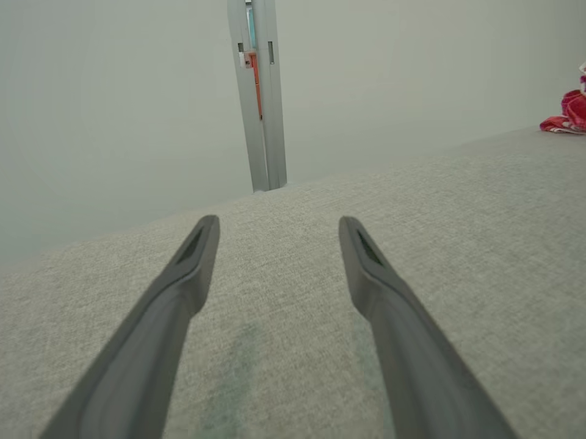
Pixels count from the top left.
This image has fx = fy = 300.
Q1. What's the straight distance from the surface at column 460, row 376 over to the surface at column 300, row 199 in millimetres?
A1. 192

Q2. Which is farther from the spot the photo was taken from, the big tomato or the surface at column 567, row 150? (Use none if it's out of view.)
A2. none

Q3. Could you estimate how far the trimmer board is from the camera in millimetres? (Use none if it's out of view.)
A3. none

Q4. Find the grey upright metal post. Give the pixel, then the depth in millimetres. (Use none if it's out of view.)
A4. column 260, row 110, 535 mm

